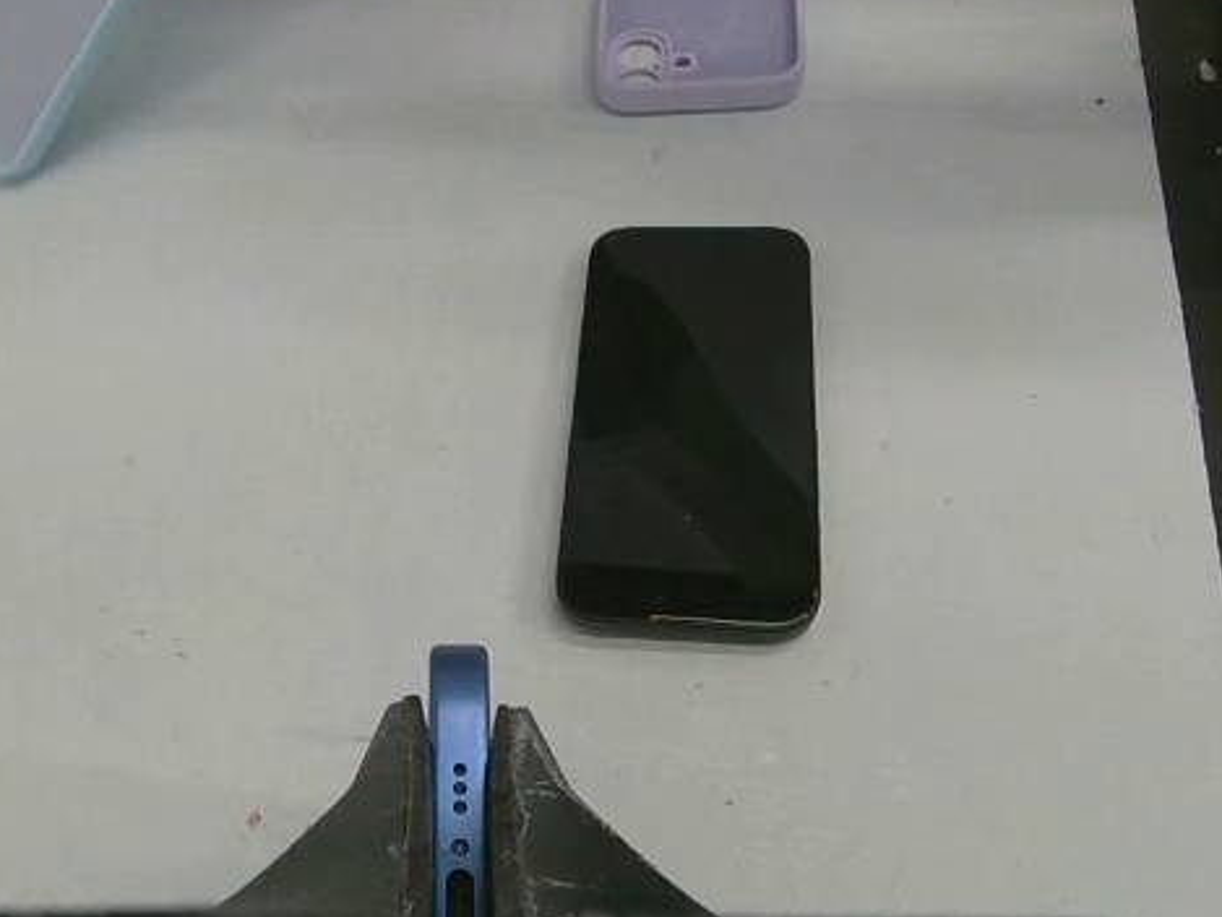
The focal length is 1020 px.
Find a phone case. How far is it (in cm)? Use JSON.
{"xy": [686, 37], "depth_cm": 38.3}
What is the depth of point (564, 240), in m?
0.353
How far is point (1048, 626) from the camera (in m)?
0.269
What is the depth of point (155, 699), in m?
0.298
